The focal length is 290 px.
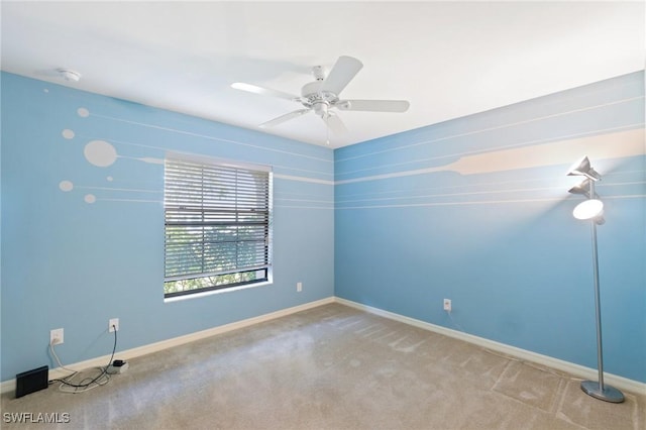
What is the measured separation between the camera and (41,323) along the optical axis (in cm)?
229

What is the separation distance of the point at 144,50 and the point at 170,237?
1.76m

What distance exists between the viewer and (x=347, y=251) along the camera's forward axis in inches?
171

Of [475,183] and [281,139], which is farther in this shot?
[281,139]

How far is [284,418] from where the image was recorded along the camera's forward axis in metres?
1.87

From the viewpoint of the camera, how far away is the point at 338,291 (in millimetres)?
4453

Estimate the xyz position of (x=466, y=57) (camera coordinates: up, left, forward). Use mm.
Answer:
(1079, -983, 1981)

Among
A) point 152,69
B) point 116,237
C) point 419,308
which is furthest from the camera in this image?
point 419,308

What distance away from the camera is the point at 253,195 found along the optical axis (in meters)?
3.69

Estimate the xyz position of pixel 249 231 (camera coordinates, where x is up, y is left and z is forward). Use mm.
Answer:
(-209, 920, 3646)

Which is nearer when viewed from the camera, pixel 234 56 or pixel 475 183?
pixel 234 56

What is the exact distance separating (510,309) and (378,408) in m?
1.69

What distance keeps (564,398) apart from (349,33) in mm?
2882

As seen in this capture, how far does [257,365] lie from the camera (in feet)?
8.32

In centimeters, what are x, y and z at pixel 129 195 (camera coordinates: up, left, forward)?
(18, 181, 272)

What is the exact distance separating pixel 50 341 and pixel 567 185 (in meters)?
4.46

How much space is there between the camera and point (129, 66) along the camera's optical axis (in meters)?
2.09

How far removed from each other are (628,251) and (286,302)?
3411 mm

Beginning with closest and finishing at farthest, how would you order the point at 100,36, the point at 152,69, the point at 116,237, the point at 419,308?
the point at 100,36, the point at 152,69, the point at 116,237, the point at 419,308

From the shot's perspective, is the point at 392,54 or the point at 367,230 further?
the point at 367,230

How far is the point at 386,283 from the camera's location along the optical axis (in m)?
3.83

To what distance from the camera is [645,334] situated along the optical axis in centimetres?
214

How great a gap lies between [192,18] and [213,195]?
1993 mm
